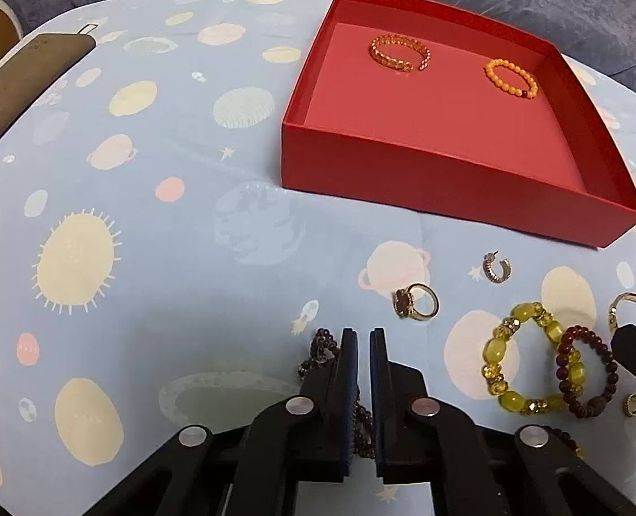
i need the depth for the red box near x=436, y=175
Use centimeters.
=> 16.9 cm
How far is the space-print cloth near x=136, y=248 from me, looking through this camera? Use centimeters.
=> 18.2 cm
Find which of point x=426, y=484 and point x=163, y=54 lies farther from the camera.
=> point x=163, y=54
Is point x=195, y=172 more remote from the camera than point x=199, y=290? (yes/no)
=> yes
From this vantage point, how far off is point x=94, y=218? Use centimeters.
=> 18.8 cm
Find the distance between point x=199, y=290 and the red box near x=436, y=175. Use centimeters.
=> 13.7 cm
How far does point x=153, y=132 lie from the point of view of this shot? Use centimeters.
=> 22.2 cm
